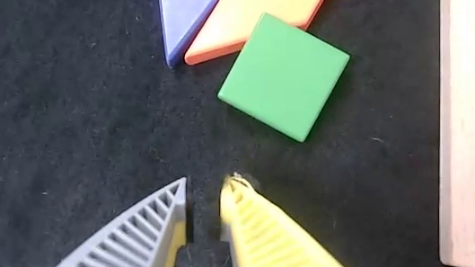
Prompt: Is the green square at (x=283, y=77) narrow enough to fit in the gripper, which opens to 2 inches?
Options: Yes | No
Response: Yes

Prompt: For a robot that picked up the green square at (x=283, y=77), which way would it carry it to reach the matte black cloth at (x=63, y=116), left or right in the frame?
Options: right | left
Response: left

